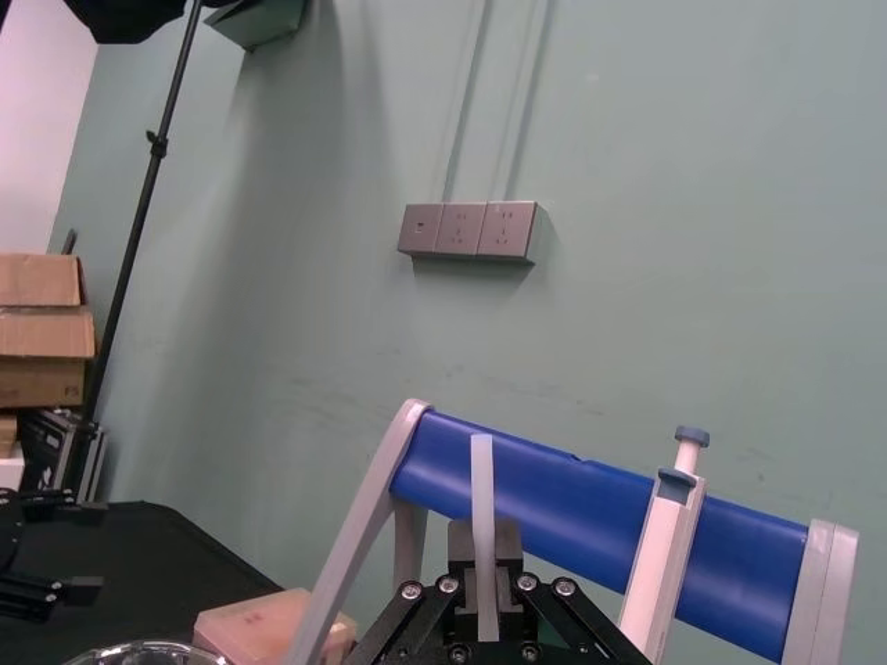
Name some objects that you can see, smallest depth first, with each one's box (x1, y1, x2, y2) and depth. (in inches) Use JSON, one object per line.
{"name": "blue plastic bag roll", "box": [391, 411, 807, 662], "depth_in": 13.0}
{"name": "cardboard box", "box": [193, 589, 356, 665], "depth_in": 17.7}
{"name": "wall power socket", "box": [398, 201, 547, 265], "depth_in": 33.1}
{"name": "cardboard box", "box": [0, 414, 17, 459], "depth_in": 58.9}
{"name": "cardboard box", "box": [0, 254, 83, 306], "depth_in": 61.1}
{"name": "cardboard box", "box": [0, 308, 96, 407], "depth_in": 61.2}

